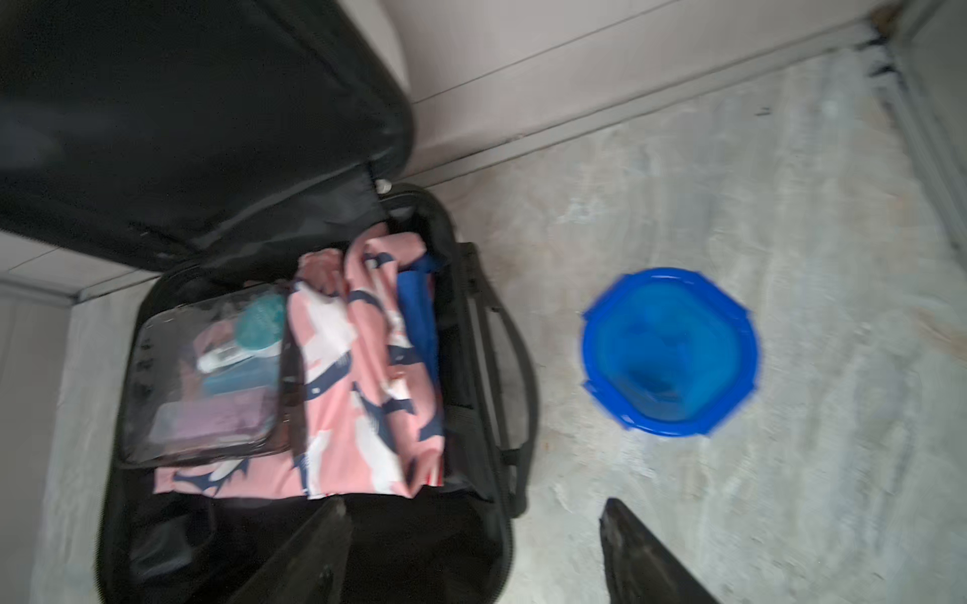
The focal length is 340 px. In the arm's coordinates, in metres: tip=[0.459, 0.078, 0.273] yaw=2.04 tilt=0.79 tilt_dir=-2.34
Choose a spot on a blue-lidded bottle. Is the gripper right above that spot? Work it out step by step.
Blue-lidded bottle: pixel (671, 346)
Where the gripper would land: (544, 450)
Gap right in the image ≈ 0.088 m
Gap up in the image ≈ 0.064 m
Image right, in the arm's axes = (cos(yaw), sin(yaw)) = (cos(2.04), sin(2.04)) = (-0.452, 0.892)
Image up, in the arm's axes = (-sin(yaw), cos(yaw)) = (-0.892, -0.452)
Move = gap right * image right + gap up * image up = 0.088 * (-0.452, 0.892) + 0.064 * (-0.892, -0.452) = (-0.097, 0.050) m
New position = tip + move = (0.459, 0.078) + (-0.097, 0.050) = (0.362, 0.128) m
Distance to move = sqrt((-0.097)^2 + 0.050^2) = 0.109 m
Lined up (within 0.02 m)? 0.109 >= 0.02, so no
